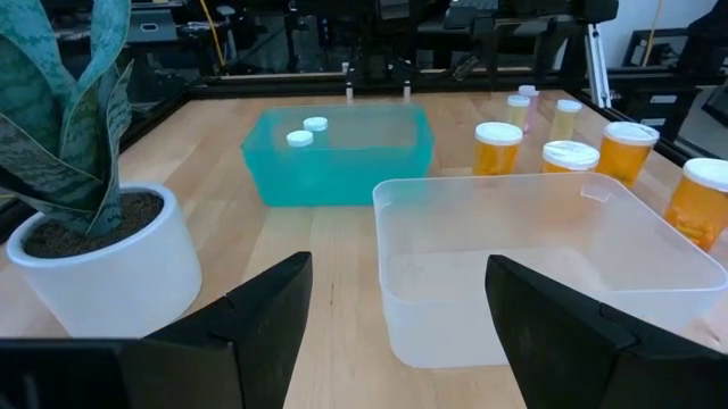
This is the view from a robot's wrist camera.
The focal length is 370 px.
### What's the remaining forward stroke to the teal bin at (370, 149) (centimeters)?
25.1

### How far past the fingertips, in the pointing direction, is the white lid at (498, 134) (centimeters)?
27.5

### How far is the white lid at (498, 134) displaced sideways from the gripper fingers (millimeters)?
right by 120

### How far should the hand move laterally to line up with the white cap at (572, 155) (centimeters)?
right by 17.1

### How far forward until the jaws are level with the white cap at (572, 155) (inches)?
8.8

